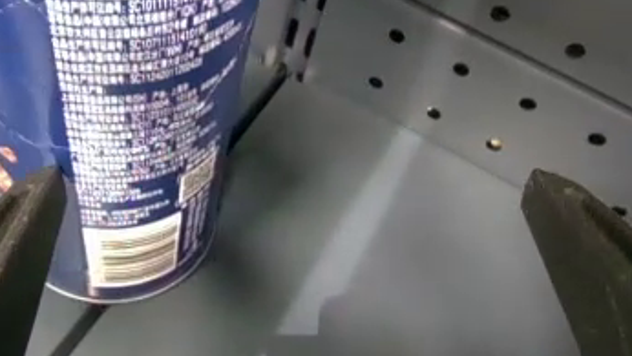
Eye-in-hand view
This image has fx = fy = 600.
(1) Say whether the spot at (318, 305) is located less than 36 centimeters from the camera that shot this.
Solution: Yes.
